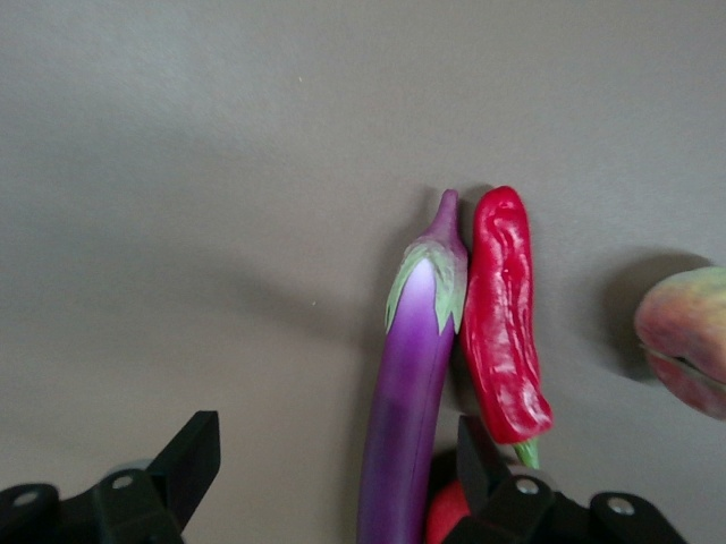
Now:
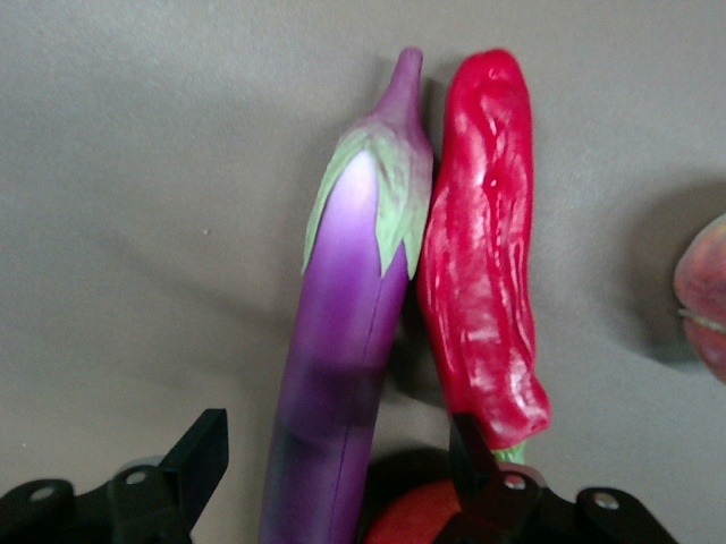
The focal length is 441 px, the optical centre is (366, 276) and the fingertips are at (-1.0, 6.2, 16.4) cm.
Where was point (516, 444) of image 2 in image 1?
[530, 438]
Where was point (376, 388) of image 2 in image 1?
[435, 406]
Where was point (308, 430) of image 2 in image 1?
[392, 439]
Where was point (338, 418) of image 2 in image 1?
[412, 431]
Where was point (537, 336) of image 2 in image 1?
[540, 366]
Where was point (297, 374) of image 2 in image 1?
[384, 399]
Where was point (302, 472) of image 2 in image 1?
[388, 469]
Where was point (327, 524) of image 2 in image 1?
[405, 507]
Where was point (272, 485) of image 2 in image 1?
[366, 483]
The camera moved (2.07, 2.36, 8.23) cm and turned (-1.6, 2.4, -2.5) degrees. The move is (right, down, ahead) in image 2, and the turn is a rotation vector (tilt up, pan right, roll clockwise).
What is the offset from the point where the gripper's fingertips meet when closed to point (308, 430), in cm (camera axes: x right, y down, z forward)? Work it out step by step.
Same point in image 1: (392, 439)
Lens distortion: small
Corrected for the turn = (392, 439) rotated by (1.6, -2.4, 2.5) degrees = (367, 426)
Parallax in x = 367 − 308 = 59 px
Pixels from centre = 367 − 366 = 1 px
Depth = (focal length × move right − pixels from centre × move ahead) / parallax = (441 × 2.07 − 1 × 8.23) / 59 = (912.87 − 8.23) / 59 = 904.64 / 59 = 15.3 cm
Right of the camera = (x − centre x) × depth / focal length = (308 − 366) × 15.3 / 441 = -2.0 cm
Down from the camera = (y − centre y) × depth / focal length = (430 − 276) × 15.3 / 441 = 5.3 cm
From the fingertips = (right, down, depth) − fingertips = (-2.0, 5.3, 15.3) − (-1.0, 6.2, 16.4) = (-1.0, -0.9, -1.1) cm
Between the fingers? yes
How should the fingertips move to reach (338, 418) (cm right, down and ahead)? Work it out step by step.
Same point in image 1: (412, 431)
Lens distortion: small
Corrected for the turn = (412, 431) rotated by (1.6, -2.4, 2.5) degrees = (387, 418)
Parallax in x = 387 − 338 = 49 px
Pixels from centre = 387 − 366 = 21 px
Depth = (focal length × move right − pixels from centre × move ahead) / parallax = (441 × 2.07 − 21 × 8.23) / 49 = (912.87 − 172.83) / 49 = 740.04 / 49 = 15.1 cm
Right of the camera = (x − centre x) × depth / focal length = (338 − 366) × 15.1 / 441 = -1.0 cm
Down from the camera = (y − centre y) × depth / focal length = (418 − 276) × 15.1 / 441 = 4.9 cm
From the fingertips = (right, down, depth) − fingertips = (-1.0, 4.9, 15.1) − (-1.0, 6.2, 16.4) = (0.0, -1.3, -1.3) cm
Between the fingers? maybe
